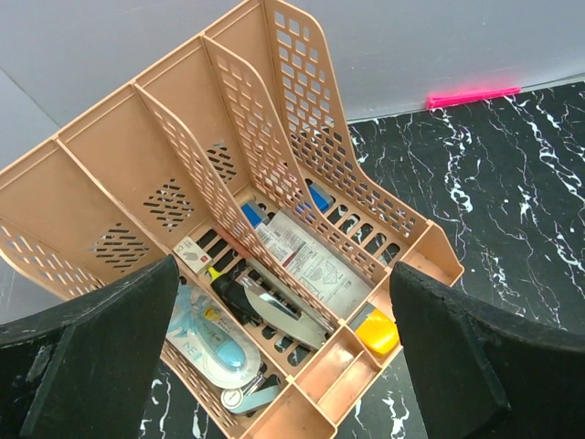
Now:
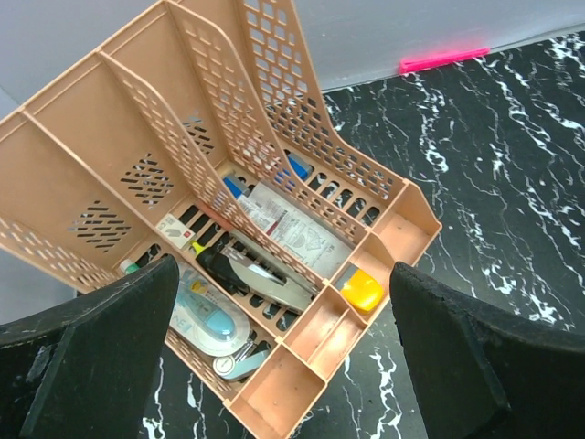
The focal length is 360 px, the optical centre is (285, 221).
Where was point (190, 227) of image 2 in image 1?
[207, 251]
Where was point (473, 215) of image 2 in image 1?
[496, 259]
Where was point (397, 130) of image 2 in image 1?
[421, 165]
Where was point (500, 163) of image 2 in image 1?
[528, 206]
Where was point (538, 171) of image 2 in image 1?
[568, 217]
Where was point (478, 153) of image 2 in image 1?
[505, 194]
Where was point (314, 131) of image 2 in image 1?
[338, 164]
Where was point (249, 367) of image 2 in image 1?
[258, 402]
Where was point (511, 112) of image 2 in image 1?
[541, 154]
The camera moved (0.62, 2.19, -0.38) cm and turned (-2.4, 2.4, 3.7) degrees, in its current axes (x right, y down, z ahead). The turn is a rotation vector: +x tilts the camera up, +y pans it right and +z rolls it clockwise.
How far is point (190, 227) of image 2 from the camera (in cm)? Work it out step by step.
Match in image 1: (207, 251)
Lens distortion: small
Without the rotation = (207, 251) rotated by (2.4, -2.4, -3.7) degrees = (193, 242)
Shift in y = 242 - 227 = 15 px
Pixels from centre = 242 - 221 = 21 px
Depth = (focal length × move down - pixels from centre × move ahead) / shift = (360 × 2.19 - 21 × (-0.38)) / 15 = (788.4 - (-7.98)) / 15 = 796.38 / 15 = 53.1 cm
